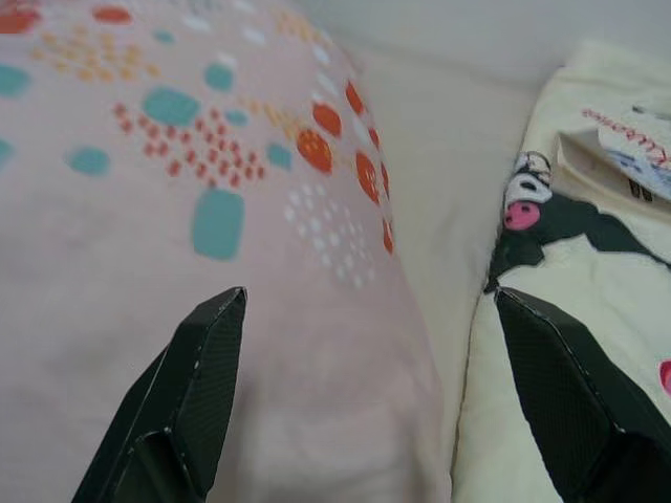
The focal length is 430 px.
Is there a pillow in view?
yep
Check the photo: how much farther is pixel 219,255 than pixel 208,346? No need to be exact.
102 mm
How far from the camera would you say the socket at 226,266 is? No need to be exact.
not found
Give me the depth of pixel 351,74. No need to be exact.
374 mm
